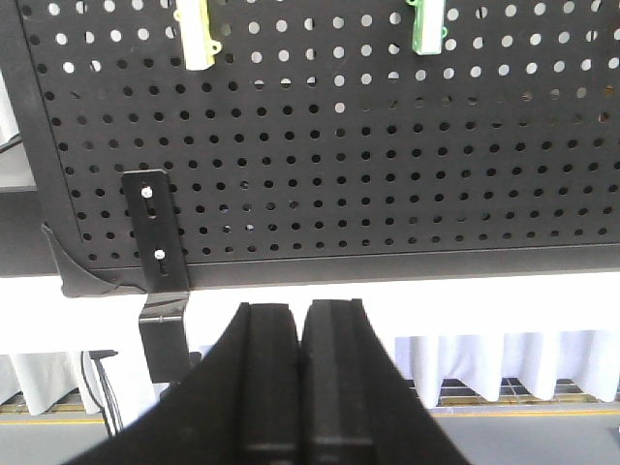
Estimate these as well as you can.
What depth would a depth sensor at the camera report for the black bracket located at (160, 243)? approx. 322 millimeters
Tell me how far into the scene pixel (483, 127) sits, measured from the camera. approx. 290 millimeters
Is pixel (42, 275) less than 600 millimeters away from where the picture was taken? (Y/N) Y
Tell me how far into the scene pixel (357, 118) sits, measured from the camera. approx. 288 millimeters
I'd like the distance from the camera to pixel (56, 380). approx. 1196 millimeters
